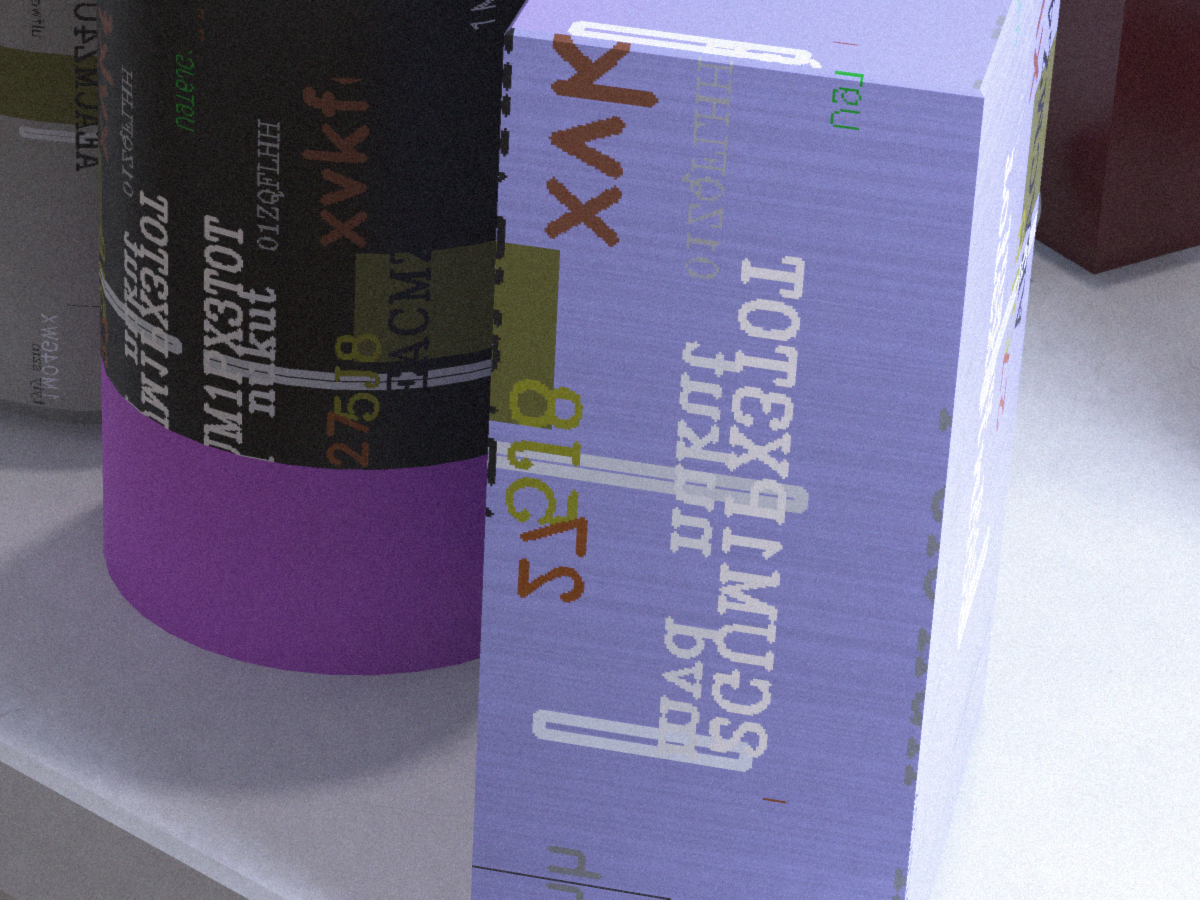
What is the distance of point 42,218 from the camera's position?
756mm

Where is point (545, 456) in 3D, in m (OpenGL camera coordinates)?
(-0.008, -0.001, -0.589)

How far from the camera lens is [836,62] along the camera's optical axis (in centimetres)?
55.5

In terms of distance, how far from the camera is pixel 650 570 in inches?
23.39

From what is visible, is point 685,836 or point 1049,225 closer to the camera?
point 685,836

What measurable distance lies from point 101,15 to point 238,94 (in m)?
0.037

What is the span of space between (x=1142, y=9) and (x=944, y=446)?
10.97 inches

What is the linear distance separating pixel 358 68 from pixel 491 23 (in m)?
0.022

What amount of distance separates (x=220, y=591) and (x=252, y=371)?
0.044 m

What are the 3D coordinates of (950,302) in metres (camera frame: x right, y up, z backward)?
(0.047, 0.020, -0.564)

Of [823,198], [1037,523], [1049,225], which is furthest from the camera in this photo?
[1049,225]

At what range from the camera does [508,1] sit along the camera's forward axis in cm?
65.7

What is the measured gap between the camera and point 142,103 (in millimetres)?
675

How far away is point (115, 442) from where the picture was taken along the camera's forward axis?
71.6 cm

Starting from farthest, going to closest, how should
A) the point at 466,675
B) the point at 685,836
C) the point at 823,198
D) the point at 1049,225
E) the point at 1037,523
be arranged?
1. the point at 1049,225
2. the point at 1037,523
3. the point at 466,675
4. the point at 685,836
5. the point at 823,198

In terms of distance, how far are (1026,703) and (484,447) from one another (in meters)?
0.103

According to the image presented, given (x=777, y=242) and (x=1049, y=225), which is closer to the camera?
(x=777, y=242)

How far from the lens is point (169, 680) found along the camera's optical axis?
2.311 feet

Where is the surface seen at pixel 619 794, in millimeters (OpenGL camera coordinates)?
(3, -51, -613)

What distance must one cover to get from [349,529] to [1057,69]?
0.226 metres

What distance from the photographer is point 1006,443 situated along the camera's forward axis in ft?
2.210

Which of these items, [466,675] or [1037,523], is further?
[1037,523]

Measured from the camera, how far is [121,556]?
724 millimetres
